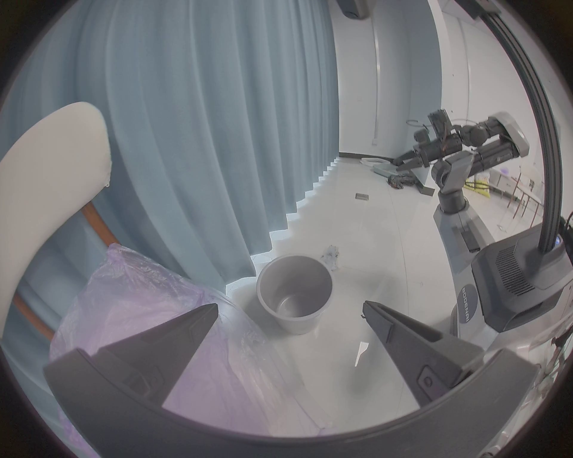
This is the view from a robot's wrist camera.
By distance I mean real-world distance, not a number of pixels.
spatial distance pixel (395,145) to pixel (270,150) = 91.9 inches
pixel (375,353) camera distance = 16.1 inches
nearer of pixel (395,145) and pixel (319,201) = pixel (319,201)
